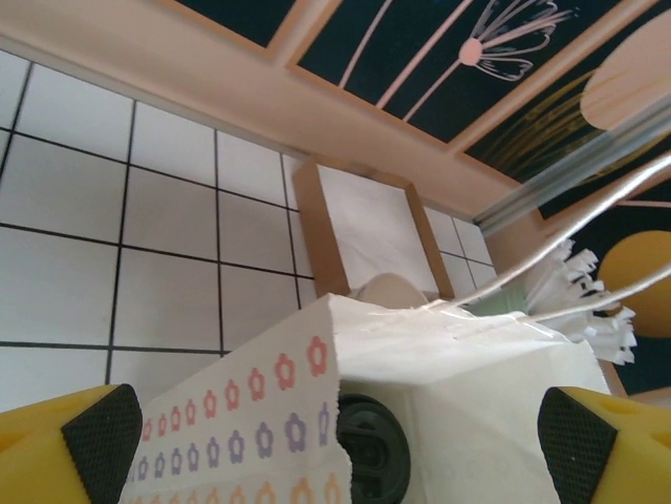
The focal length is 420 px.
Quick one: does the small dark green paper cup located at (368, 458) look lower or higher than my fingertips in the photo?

In the photo, the small dark green paper cup located at (368, 458) appears lower than the fingertips.

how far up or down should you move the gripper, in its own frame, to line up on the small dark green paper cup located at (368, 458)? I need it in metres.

It's 0.196m down in the gripper's frame.

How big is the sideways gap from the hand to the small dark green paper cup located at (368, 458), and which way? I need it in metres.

It's 0.023m right.

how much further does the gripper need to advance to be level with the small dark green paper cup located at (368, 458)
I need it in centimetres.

Roughly 13.6cm.

